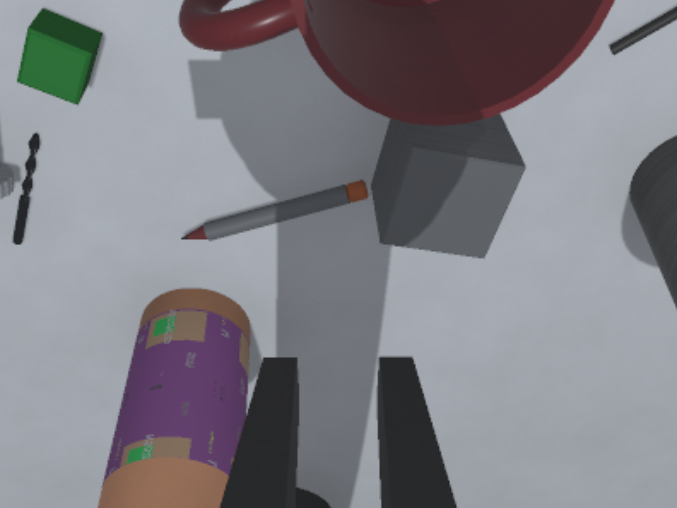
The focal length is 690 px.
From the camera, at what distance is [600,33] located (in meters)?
0.266

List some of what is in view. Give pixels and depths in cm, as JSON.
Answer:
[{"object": "cube", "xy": [58, 57], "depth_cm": 23.9}, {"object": "bottle", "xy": [168, 471], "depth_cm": 25.4}, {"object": "pen", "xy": [281, 211], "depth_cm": 30.0}, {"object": "block", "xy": [445, 185], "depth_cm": 25.3}]

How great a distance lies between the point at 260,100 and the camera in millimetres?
276

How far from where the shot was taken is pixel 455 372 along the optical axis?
0.384m

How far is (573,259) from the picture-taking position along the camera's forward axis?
336 mm

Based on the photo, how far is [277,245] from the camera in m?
0.321

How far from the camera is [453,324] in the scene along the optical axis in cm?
36.0

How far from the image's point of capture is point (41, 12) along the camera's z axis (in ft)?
0.804
